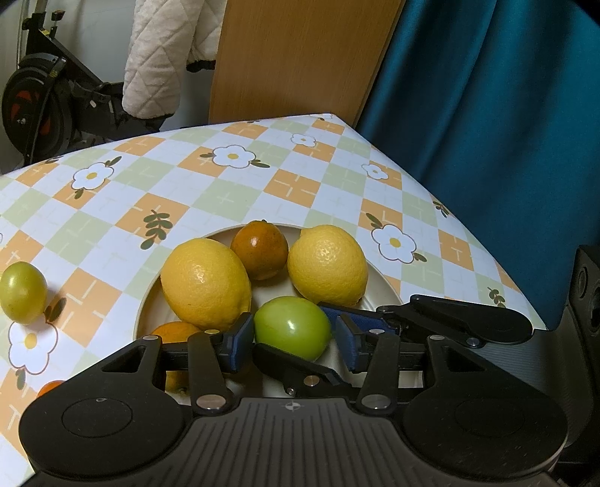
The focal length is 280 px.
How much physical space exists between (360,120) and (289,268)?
0.480 meters

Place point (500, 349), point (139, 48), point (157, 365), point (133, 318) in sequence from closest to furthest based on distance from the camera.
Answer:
point (157, 365) → point (500, 349) → point (133, 318) → point (139, 48)

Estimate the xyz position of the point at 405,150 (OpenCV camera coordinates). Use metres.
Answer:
(0.232, -0.215, 0.521)

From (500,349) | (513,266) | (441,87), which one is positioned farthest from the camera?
(441,87)

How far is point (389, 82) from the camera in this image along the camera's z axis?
44.9cm

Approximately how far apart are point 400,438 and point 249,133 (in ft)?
1.333

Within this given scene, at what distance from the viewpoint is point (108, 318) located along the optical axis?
0.172 meters

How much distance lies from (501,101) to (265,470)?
511mm

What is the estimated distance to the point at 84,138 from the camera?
2.904ft

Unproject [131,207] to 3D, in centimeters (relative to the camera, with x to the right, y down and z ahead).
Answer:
(-16.1, -4.6, 24.3)

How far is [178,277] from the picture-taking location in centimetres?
15.6

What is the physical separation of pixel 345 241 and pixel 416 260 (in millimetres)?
134

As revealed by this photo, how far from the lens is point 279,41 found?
40.3 centimetres

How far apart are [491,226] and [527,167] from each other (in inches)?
4.79

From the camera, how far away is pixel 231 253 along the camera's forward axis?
173 millimetres

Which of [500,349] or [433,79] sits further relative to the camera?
[433,79]

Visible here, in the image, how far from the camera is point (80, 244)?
7.94 inches

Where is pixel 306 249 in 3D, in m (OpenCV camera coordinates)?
(0.009, -0.003, 0.192)

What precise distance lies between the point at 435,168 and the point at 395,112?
0.138 metres

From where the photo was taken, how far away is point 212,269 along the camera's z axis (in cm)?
15.9

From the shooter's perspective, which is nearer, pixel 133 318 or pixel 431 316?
pixel 431 316

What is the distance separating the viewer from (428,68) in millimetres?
399

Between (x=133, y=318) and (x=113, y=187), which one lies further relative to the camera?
(x=113, y=187)
